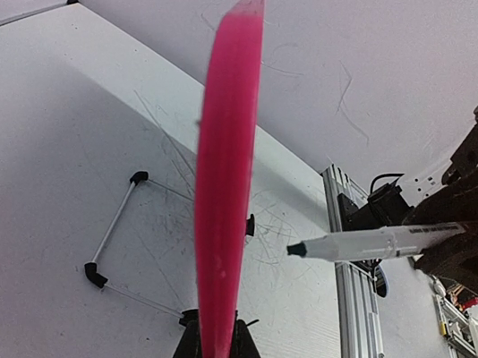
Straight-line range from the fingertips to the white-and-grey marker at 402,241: 2.5 in.
